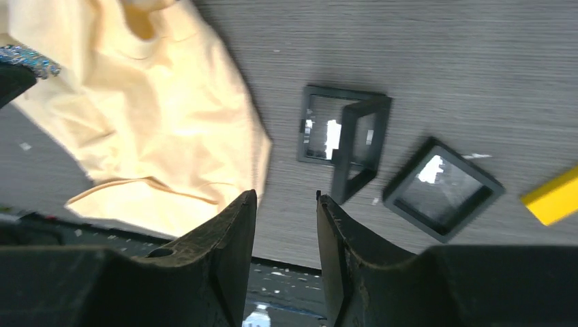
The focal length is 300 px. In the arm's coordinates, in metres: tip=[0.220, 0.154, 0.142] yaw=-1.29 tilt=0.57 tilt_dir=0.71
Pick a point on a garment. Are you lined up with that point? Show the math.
Garment: at (145, 109)
Spot straight below the gripper: (324, 133)
Error right in the image ≈ -0.167 m
Error up in the image ≈ 0.017 m
Image right, in the arm's axes = (cos(yaw), sin(yaw)) = (cos(-1.29), sin(-1.29)) = (0.277, -0.961)
Image up, in the arm's axes = (-sin(yaw), cos(yaw)) = (0.961, 0.277)
Move = error right * image right + error up * image up = -0.167 * (0.277, -0.961) + 0.017 * (0.961, 0.277) = (-0.030, 0.165) m
Goal = tip + move = (0.220, 0.154) + (-0.030, 0.165) = (0.190, 0.319) m
Length of the move = sqrt((-0.030)^2 + 0.165^2) = 0.168 m
Lined up (within 0.02 m)? 0.168 >= 0.02, so no
